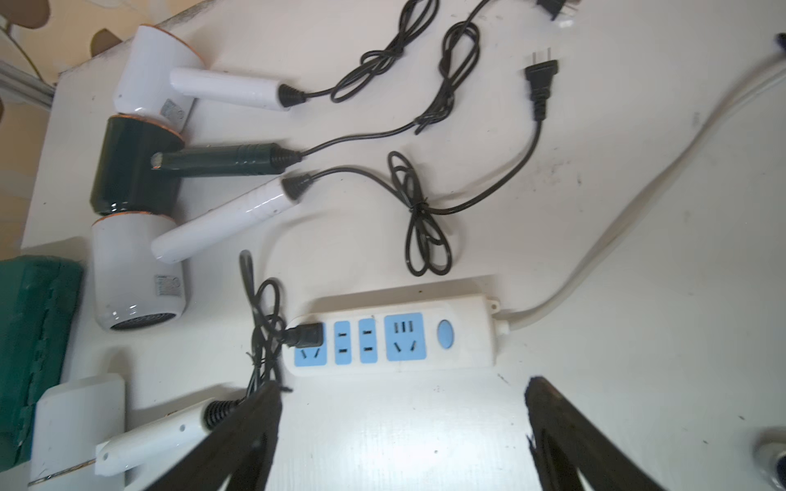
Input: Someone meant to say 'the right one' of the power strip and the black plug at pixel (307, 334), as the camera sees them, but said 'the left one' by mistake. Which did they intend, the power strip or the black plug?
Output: the power strip
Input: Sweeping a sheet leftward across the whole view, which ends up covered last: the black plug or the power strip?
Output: the black plug
